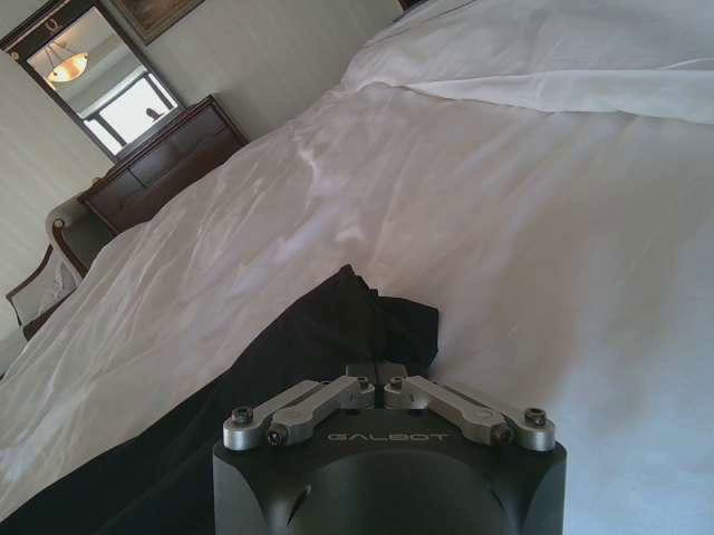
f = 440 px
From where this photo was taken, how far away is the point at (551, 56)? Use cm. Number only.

41

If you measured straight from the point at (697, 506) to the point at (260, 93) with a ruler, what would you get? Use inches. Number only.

143

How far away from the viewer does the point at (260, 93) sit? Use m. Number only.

3.38

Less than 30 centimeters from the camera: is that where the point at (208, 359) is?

no

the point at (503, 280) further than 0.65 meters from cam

no

